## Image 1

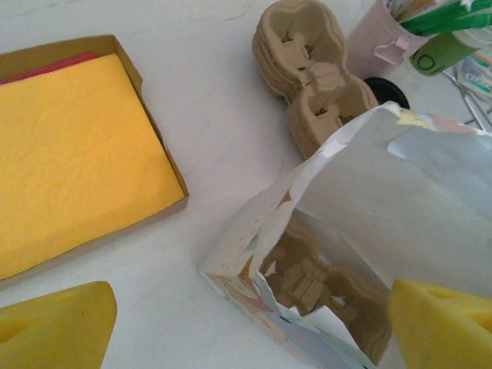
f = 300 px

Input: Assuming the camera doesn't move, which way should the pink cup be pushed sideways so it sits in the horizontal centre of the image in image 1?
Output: Left.
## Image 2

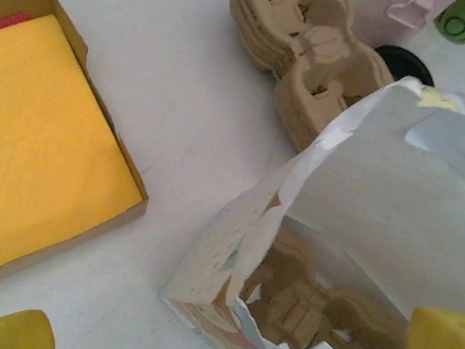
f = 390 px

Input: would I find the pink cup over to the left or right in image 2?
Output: Right.
